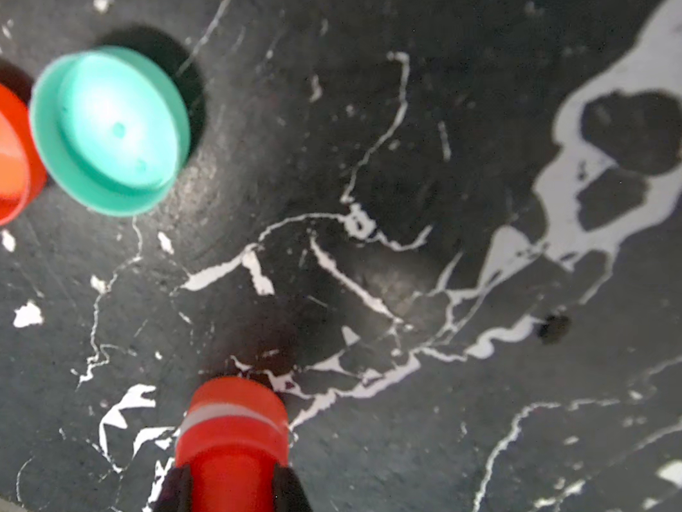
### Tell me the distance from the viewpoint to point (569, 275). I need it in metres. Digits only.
0.091

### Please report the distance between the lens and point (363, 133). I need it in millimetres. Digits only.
75

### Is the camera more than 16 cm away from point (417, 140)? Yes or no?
No.

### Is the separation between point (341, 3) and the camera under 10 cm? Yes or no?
Yes.

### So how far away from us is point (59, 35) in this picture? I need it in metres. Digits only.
0.063

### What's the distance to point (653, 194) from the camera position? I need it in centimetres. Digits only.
8.4

